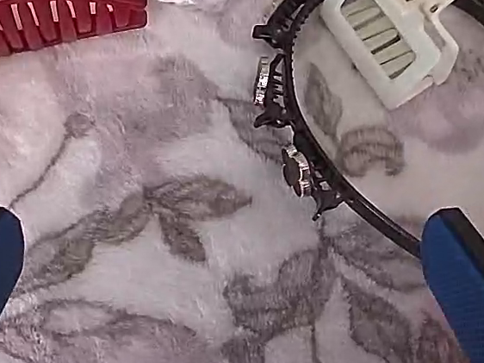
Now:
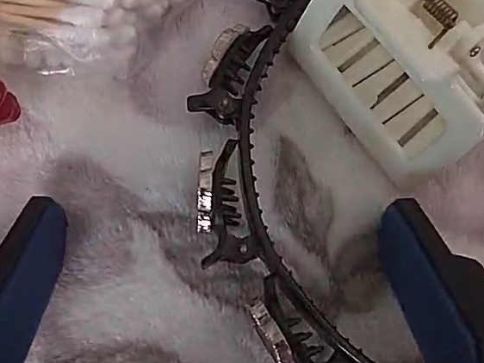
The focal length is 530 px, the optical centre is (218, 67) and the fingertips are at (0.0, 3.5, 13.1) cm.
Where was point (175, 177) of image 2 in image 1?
[241, 78]
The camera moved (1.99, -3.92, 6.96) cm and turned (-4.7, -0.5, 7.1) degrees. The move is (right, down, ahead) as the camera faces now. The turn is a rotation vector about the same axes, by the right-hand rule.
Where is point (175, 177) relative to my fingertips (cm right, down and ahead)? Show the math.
Match in image 1: (241, 78)
Lens distortion: small
With the camera's turn undone = (241, 78) rotated by (4.7, 0.5, -7.1) degrees = (244, 31)
Shift in y = 31 - 177 = -146 px
Pixels from centre = 31 - 67 = -36 px
Depth = (focal length * move down - pixels from centre * move ahead) / shift = (530 * (-3.92) - (-36) * 6.96) / (-146) = (-2077.6 - (-250.56)) / (-146) = -1827.04 / (-146) = 12.5 cm
Right of the camera = (x - centre x) * depth / focal length = (175 - 218) * 12.5 / 530 = -1.0 cm
Down from the camera = (y - centre y) * depth / focal length = (177 - 67) * 12.5 / 530 = 2.6 cm
From the fingertips = (right, down, depth) - fingertips = (-1.0, 2.6, 12.5) - (0.0, 3.5, 13.1) = (-1.0, -0.9, -0.6) cm
Would closing now pinch that exact spot? yes
